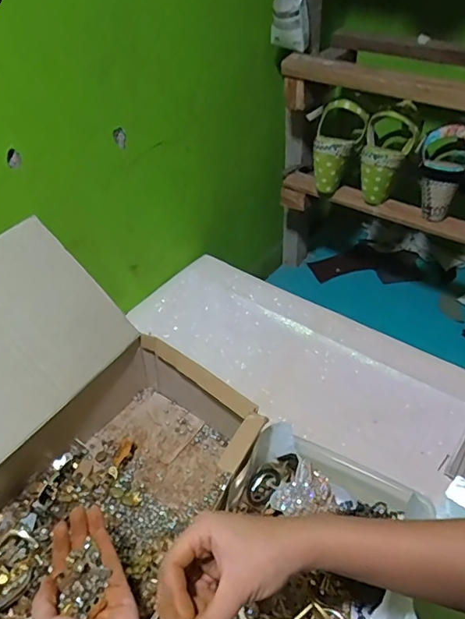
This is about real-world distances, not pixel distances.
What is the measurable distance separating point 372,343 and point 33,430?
468 mm

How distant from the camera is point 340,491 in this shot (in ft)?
1.82

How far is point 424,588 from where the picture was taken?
33.9 centimetres

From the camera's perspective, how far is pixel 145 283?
0.81 m

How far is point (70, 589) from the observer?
0.40 meters

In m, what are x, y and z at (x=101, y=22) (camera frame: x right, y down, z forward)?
(-0.158, -0.348, 0.605)

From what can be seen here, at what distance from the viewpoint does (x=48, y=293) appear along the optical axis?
57.6 cm

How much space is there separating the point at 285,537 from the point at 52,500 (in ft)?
1.02

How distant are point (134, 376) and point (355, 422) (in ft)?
0.98

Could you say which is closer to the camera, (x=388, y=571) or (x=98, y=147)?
(x=388, y=571)

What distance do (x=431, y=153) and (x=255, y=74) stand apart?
1.119ft

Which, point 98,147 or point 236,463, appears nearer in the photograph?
point 236,463

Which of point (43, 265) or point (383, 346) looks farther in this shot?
point (383, 346)

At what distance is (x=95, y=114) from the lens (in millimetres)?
634

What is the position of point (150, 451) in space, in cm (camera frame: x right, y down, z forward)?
(-10.3, 17.8, 61.4)

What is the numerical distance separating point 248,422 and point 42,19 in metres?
0.51

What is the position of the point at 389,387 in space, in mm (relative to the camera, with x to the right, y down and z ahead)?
(217, 107, 670)

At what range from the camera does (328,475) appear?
579 millimetres

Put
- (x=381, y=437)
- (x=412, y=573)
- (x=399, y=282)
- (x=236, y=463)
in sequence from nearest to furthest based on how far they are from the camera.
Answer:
(x=412, y=573) < (x=236, y=463) < (x=381, y=437) < (x=399, y=282)

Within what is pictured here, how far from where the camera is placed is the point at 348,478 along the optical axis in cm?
57.4

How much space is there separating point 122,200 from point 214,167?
0.26 metres

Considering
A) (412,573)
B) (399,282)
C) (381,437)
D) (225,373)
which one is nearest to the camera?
(412,573)

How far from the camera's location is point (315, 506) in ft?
1.69
